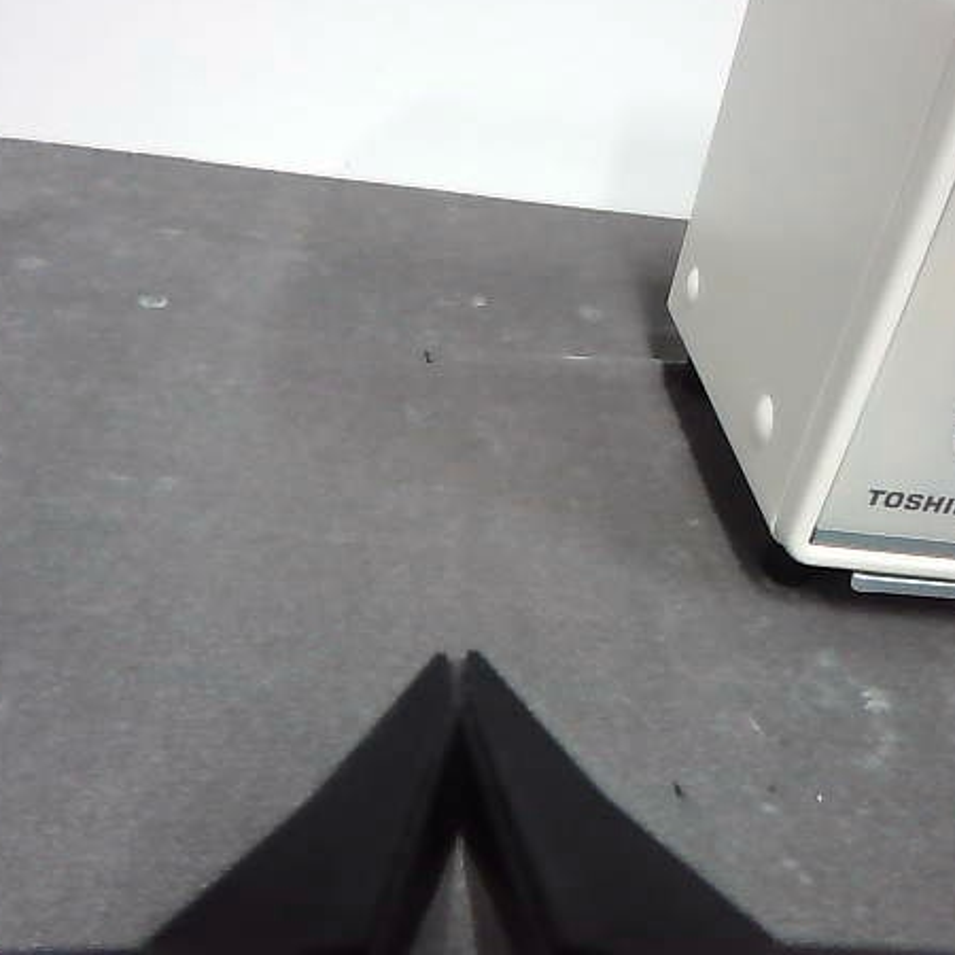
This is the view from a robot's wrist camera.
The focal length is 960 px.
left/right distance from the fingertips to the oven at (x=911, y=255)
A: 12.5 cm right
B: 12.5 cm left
A: 12.5 cm right
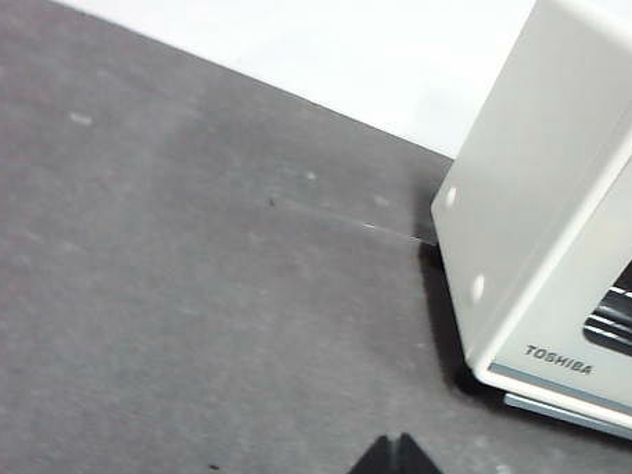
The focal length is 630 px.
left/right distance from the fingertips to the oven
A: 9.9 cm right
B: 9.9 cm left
A: 9.9 cm right
